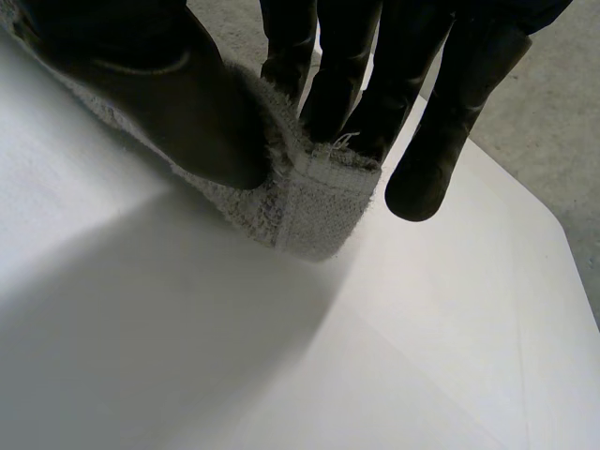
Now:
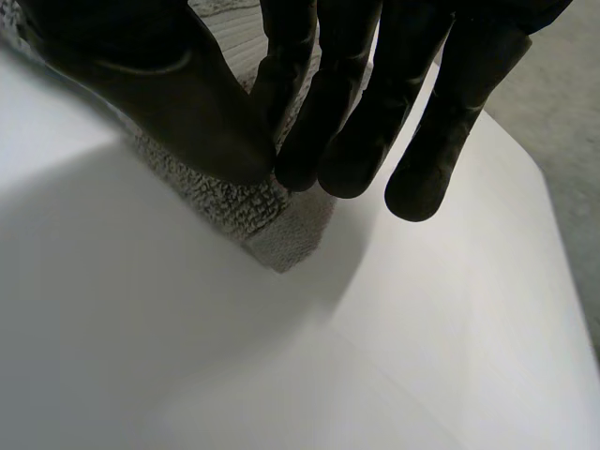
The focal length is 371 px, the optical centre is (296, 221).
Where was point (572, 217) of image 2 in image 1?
[592, 265]
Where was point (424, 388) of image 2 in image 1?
[500, 429]
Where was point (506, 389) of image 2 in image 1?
[558, 431]
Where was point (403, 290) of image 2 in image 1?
[475, 353]
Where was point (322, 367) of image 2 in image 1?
[438, 414]
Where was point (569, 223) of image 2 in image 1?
[590, 271]
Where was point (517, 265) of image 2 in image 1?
[552, 323]
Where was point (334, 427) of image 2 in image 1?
out of view
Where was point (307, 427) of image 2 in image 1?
out of view
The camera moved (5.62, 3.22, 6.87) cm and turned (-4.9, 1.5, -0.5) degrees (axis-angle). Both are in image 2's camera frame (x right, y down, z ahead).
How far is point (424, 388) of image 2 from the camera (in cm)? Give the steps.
In image 1: (500, 429)
Lens distortion: small
Without the rotation = (500, 429) rotated by (4.9, -1.5, 0.5) degrees = (478, 388)
Parallax in x = 478 - 424 = 54 px
Pixels from centre = 478 - 296 = 182 px
Depth = (focal length × move right - pixels from centre × move ahead) / parallax = (371 × 5.62 - 182 × 6.87) / 54 = (2085.02 - 1250.34) / 54 = 834.68 / 54 = 15.5 cm
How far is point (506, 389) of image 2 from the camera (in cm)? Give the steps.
In image 1: (558, 431)
Lens distortion: small
Without the rotation = (558, 431) rotated by (4.9, -1.5, 0.5) degrees = (531, 390)
Parallax in x = 531 - 506 = 25 px
Pixels from centre = 531 - 296 = 235 px
Depth = (focal length × move right - pixels from centre × move ahead) / parallax = (371 × 5.62 - 235 × 6.87) / 25 = (2085.02 - 1614.45) / 25 = 470.57 / 25 = 18.8 cm
